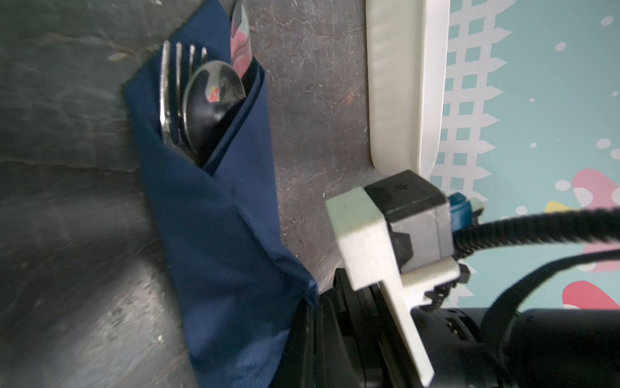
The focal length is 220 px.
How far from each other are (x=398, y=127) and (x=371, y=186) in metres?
0.173

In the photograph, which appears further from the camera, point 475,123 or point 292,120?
point 475,123

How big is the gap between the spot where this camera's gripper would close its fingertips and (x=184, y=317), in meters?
0.066

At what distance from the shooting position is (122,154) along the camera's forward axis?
0.087 m

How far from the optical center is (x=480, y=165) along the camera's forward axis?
546 millimetres

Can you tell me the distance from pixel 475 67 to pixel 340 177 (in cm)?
54.8

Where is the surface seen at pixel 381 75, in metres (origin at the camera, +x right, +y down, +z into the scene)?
(0.076, -0.118, 0.244)

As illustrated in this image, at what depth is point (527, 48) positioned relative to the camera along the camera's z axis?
0.479 m

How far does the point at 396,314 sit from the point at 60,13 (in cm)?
15.9

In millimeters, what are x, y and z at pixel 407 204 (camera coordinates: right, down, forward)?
(36, 6, 83)

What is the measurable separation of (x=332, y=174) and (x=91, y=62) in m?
0.176

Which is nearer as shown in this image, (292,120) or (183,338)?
(183,338)

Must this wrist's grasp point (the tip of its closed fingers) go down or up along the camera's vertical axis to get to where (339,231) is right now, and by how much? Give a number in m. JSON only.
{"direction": "up", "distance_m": 0.035}

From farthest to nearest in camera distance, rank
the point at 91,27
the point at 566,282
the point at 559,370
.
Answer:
1. the point at 566,282
2. the point at 559,370
3. the point at 91,27

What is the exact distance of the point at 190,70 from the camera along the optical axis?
0.326 feet

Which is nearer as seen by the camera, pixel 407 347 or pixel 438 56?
pixel 407 347

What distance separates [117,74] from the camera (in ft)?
0.272

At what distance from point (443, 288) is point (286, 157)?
0.123m

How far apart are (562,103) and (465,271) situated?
0.603 meters

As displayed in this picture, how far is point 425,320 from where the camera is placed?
136 mm

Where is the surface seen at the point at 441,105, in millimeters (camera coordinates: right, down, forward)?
(203, -123, 346)

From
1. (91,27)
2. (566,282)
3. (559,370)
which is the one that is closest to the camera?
(91,27)

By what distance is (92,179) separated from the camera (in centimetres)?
8.1

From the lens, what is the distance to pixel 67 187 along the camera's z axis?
0.076m

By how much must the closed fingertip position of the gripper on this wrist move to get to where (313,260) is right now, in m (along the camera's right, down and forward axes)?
(0.000, 0.014, 0.113)

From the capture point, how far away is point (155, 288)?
101mm

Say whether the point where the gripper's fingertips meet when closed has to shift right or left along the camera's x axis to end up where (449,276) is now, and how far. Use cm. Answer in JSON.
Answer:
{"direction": "right", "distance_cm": 5.6}
